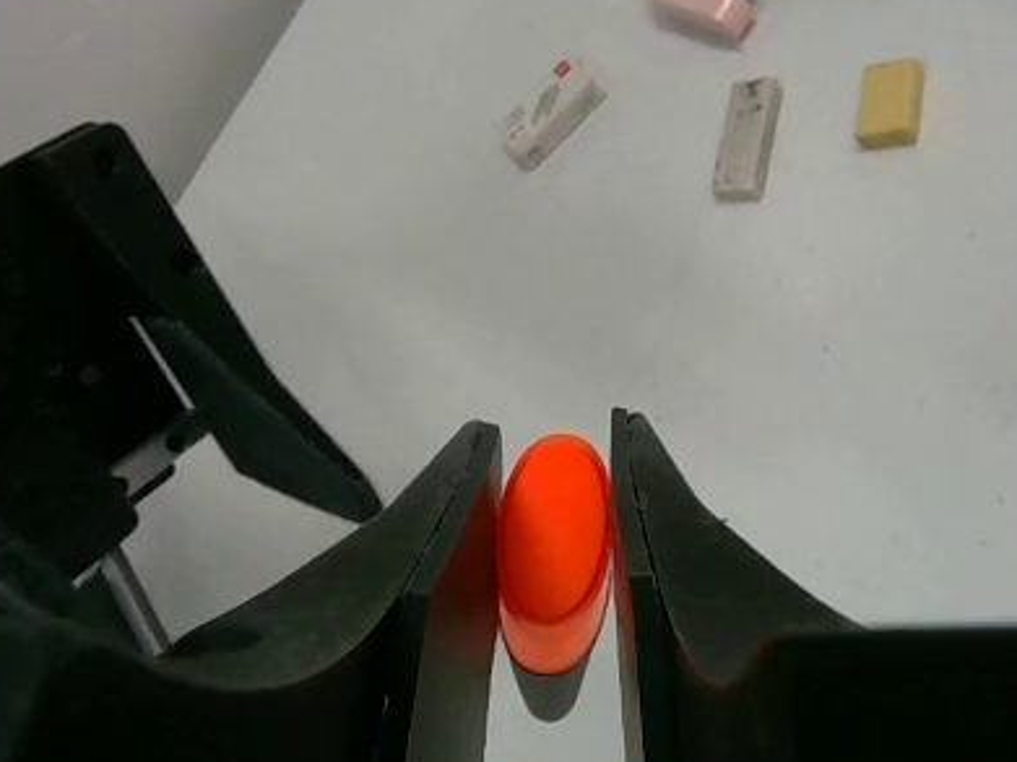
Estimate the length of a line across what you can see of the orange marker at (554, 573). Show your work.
Physical size ≈ 3.4 cm
Endpoints: (554, 435), (554, 674)
Size in the image = 674 - 435 = 239 px
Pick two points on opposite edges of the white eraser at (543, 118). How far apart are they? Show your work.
Physical size ≈ 5.7 cm
Endpoints: (510, 152), (591, 71)
Size in the image = √((591 - 510)² + (152 - 71)²) = 115 px
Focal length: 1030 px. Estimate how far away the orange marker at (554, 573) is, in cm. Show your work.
Distance from the camera = focal length · physical size / size in the image = 1030 · 3.4 / 239 = 14.7 cm
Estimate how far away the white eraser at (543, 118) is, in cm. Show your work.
Distance from the camera = focal length · physical size / size in the image = 1030 · 5.7 / 115 = 51.1 cm
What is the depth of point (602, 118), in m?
0.51
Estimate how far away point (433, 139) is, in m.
0.59
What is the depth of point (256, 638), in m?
0.07
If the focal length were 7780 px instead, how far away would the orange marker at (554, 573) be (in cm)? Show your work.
Distance from the camera = focal length · physical size / size in the image = 7780 · 3.4 / 239 = 110.7 cm
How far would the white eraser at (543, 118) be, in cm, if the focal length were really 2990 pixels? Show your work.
Distance from the camera = focal length · physical size / size in the image = 2990 · 5.7 / 115 = 148.2 cm
